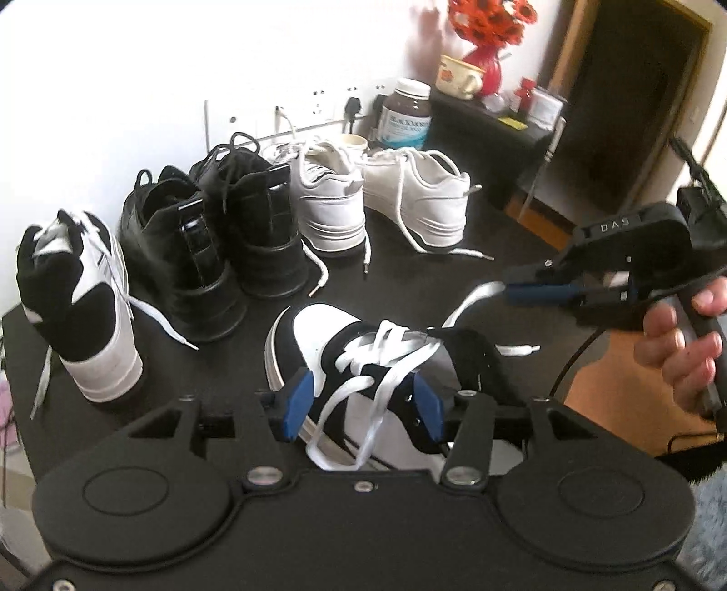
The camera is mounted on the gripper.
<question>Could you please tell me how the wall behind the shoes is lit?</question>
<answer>The wall is very brightly lit and looks washed out, especially toward the upper left.</answer>
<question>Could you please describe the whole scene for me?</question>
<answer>Several lace-up shoes in black, white, and black and white are arranged on a dark tabletop, with a black gripper in the foreground near one of them. On the right, a hand holds another black device. Wall sockets, a brown bottle, red flowers and a doorway can be seen in the background.</answer>
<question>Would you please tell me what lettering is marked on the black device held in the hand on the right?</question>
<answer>It is marked with the letters "DAS".</answer>
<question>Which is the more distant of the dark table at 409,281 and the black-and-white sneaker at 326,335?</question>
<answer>The dark table</answer>
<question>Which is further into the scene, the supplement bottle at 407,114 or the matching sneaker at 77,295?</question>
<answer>The supplement bottle</answer>
